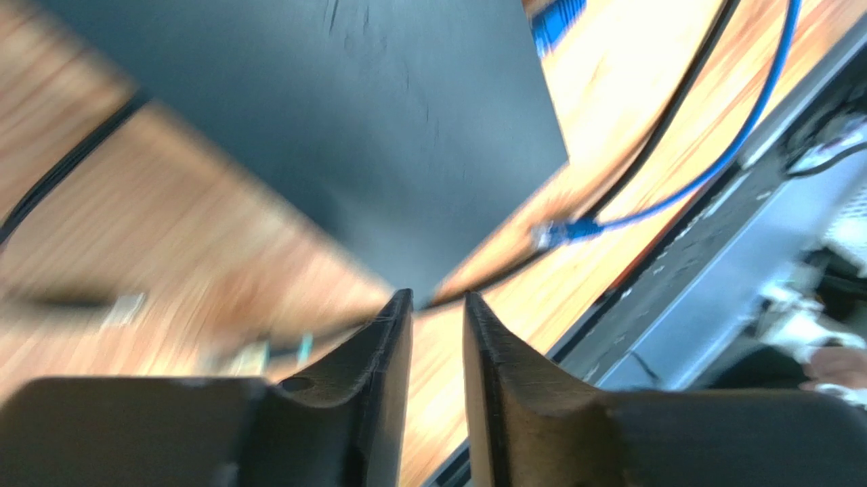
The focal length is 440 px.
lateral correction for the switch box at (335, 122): 2.9 cm to the left.
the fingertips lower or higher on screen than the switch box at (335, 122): Lower.
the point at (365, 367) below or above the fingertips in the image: Below.
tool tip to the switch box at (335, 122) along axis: 2.7 cm.
